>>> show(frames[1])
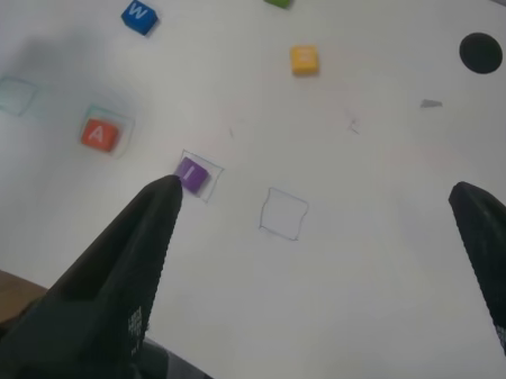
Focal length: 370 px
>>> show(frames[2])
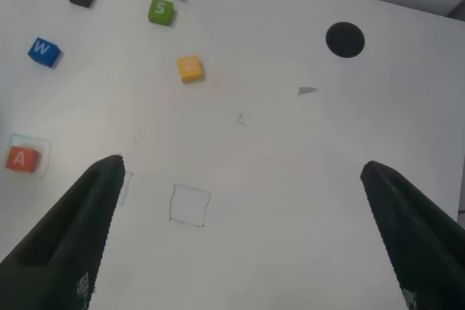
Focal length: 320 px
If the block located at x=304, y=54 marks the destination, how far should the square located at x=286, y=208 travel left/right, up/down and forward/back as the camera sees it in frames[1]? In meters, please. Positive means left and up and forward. -0.022, 0.186, 0.014
